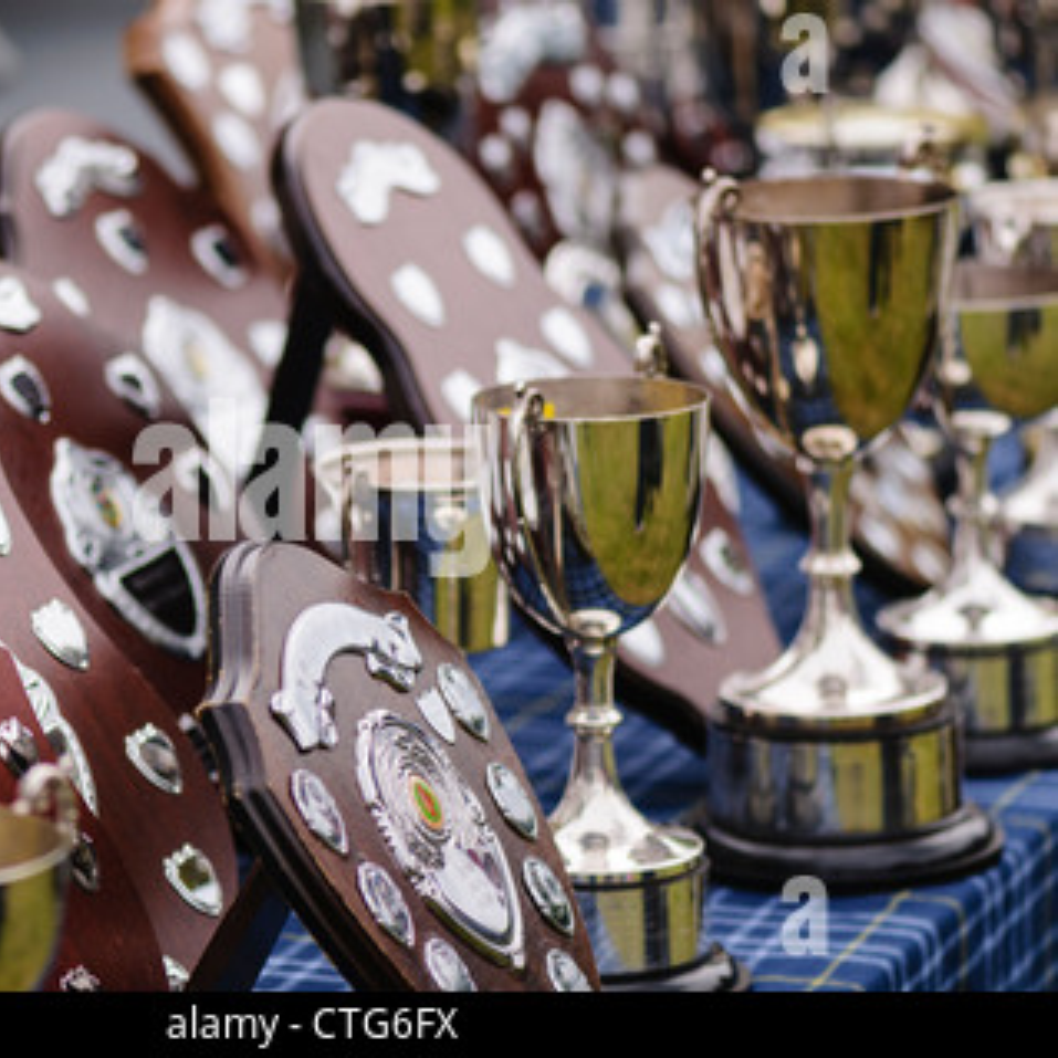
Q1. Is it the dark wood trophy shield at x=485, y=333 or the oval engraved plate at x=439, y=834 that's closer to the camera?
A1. oval engraved plate

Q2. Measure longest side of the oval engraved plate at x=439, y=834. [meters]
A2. 0.11

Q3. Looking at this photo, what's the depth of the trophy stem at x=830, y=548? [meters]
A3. 1.85

